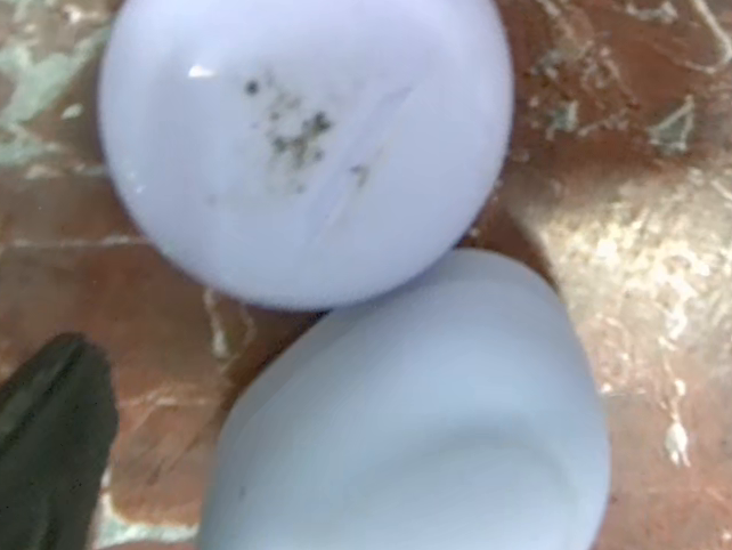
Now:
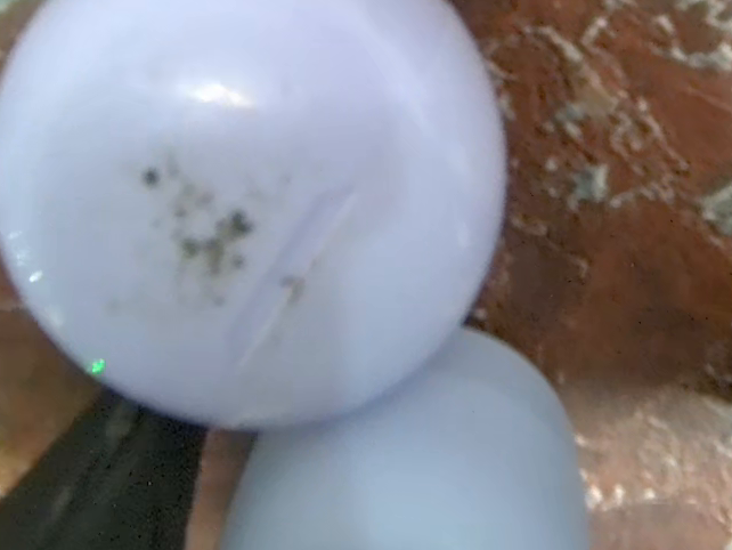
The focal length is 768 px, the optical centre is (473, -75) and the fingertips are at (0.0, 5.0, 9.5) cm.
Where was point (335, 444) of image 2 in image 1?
[383, 320]
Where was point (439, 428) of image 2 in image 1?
[466, 307]
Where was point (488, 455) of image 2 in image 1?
[513, 326]
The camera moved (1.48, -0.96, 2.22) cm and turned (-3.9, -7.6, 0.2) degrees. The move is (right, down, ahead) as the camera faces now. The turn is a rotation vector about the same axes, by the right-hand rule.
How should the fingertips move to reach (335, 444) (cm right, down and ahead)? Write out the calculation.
Match in image 1: (383, 320)
Lens distortion: small
Corrected for the turn = (383, 320) rotated by (3.9, 7.6, -0.2) degrees = (488, 254)
Parallax in y = 254 − 444 = -190 px
Pixels from centre = 254 − (-75) = 329 px
Depth = (focal length × move down − pixels from centre × move ahead) ÷ parallax = (768 × (-0.96) − 329 × 2.22) ÷ (-190) = (-737.28 − 730.38) ÷ (-190) = -1467.66 ÷ (-190) = 7.7 cm
Right of the camera ≈ -1.4 cm
Down from the camera ≈ 4.9 cm
From the fingertips = (right, down, depth) − fingertips = (-1.4, 4.9, 7.7) − (0.0, 5.0, 9.5) = (-1.4, -0.1, -1.8) cm
Between the fingers? yes
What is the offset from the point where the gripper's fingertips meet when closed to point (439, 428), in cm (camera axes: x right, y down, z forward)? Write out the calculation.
Match in image 1: (466, 307)
Lens distortion: small
Corrected for the turn = (466, 307) rotated by (3.9, 7.6, -0.2) degrees = (568, 246)
Parallax in y = 246 − 428 = -182 px
Pixels from centre = 246 − (-75) = 321 px
Depth = (focal length × move down − pixels from centre × move ahead) ÷ parallax = (768 × (-0.96) − 321 × 2.22) ÷ (-182) = (-737.28 − 712.62) ÷ (-182) = -1449.9 ÷ (-182) = 8.0 cm
Right of the camera ≈ -0.4 cm
Down from the camera ≈ 4.9 cm
From the fingertips = (right, down, depth) − fingertips = (-0.4, 4.9, 8.0) − (0.0, 5.0, 9.5) = (-0.4, -0.1, -1.5) cm
Between the fingers? yes
